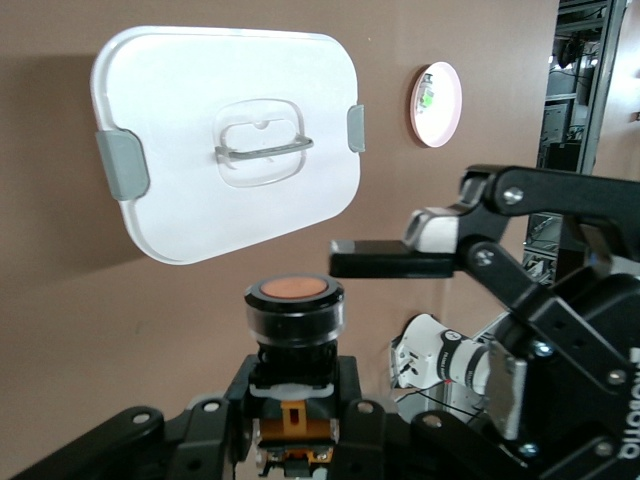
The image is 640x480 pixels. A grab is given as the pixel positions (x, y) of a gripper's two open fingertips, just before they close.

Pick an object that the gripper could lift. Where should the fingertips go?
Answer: [[266, 138], [268, 162]]

